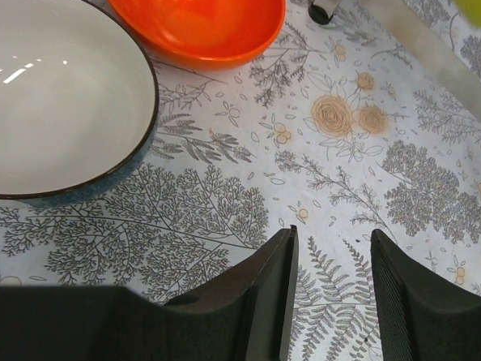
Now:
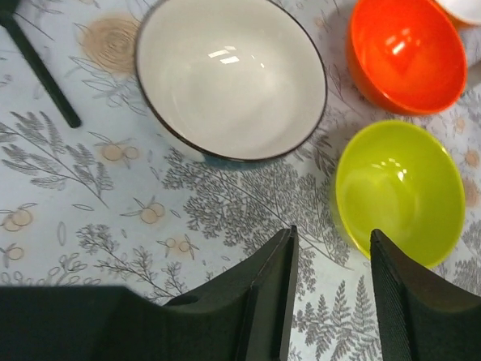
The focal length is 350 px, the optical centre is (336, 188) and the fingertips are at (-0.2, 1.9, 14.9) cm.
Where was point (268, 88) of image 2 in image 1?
[91, 86]
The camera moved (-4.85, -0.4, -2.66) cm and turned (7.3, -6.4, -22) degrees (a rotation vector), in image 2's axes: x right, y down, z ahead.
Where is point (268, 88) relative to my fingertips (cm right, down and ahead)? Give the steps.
In image 1: (91, 86)
Lens distortion: small
Corrected for the turn = (91, 86) rotated by (-7.3, 6.4, 22) degrees = (194, 68)
Shift in x = 194 − 268 = -74 px
Pixels from centre = 194 − 336 = -142 px
Depth = (focal length × move right − pixels from centre × move ahead) / shift = (350 × (-4.85) − (-142) × (-2.66)) / (-74) = (-1697.5 − 377.72) / (-74) = -2075.22 / (-74) = 28.0 cm
Right of the camera = (x − centre x) × depth / focal length = (268 − 336) × 28.0 / 350 = -5.4 cm
Down from the camera = (y − centre y) × depth / focal length = (88 − 188) × 28.0 / 350 = -8.0 cm
From the fingertips = (right, down, depth) − fingertips = (-5.4, -8.0, 28.0) − (-0.2, 1.9, 14.9) = (-5.2, -9.9, 13.1) cm
Between the fingers? no
